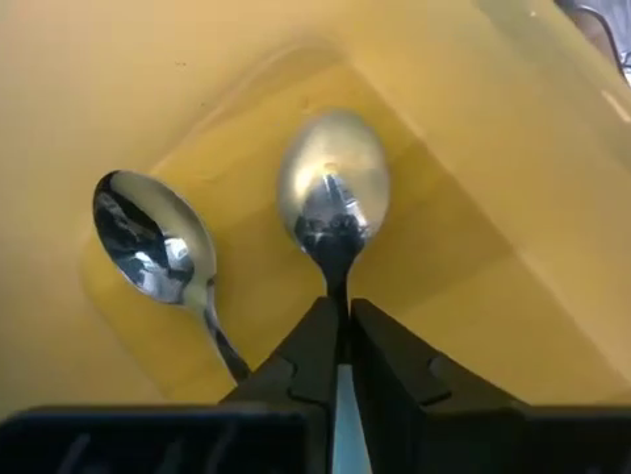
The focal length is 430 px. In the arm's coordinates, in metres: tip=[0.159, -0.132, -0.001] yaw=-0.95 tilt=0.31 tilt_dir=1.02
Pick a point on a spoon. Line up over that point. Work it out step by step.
Spoon: pixel (150, 228)
Where the gripper would land: (345, 305)
Error right in the picture ≈ -0.050 m
Error up in the picture ≈ 0.022 m
Picture right, in the arm's axes = (cos(yaw), sin(yaw)) = (cos(-0.95), sin(-0.95)) = (0.582, -0.813)
Picture up, in the arm's axes = (-sin(yaw), cos(yaw)) = (0.813, 0.582)
Move = error right × picture right + error up × picture up = -0.050 × (0.582, -0.813) + 0.022 × (0.813, 0.582) = (-0.011, 0.053) m
Goal = tip + move = (0.159, -0.132) + (-0.011, 0.053) = (0.148, -0.079) m
Distance to move = √((-0.011)² + 0.053²) = 0.054 m
Lined up to begin with (within 0.02 m)? 0.054 ≥ 0.02, so no
